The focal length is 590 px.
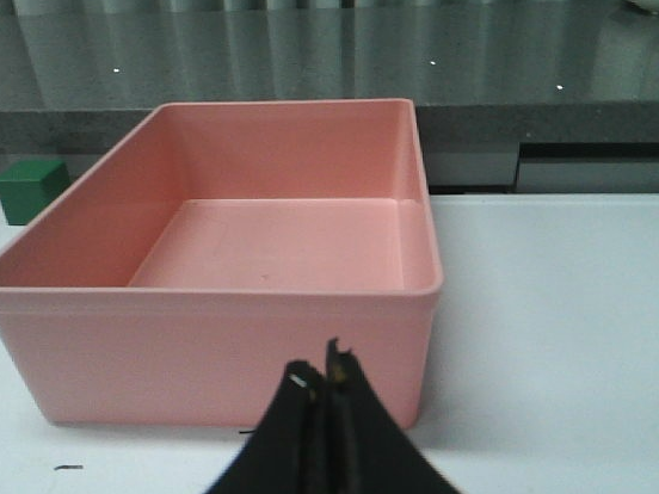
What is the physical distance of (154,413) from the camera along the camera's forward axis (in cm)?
33.5

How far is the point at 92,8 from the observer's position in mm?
1124

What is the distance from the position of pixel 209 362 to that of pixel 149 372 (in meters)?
0.035

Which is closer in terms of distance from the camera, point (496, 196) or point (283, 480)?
point (283, 480)

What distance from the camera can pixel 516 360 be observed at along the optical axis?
0.384 metres

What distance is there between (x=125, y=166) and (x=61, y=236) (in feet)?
0.360

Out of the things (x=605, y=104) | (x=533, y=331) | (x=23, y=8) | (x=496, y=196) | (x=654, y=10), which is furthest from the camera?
(x=23, y=8)

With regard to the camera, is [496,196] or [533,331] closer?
[533,331]

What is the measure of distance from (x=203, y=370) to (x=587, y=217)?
1.283 ft

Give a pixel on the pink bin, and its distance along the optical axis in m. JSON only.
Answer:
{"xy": [221, 327], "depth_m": 0.295}

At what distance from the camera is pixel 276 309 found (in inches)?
11.26

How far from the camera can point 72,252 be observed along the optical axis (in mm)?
389

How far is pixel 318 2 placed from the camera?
109.3 centimetres

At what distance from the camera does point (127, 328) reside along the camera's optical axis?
29.9 cm

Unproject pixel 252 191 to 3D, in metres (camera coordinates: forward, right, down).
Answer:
(0.590, -0.078, -0.056)

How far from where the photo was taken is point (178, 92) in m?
0.616

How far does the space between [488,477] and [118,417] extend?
20.7cm

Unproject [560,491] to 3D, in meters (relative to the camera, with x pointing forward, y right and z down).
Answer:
(0.301, 0.115, 0.122)
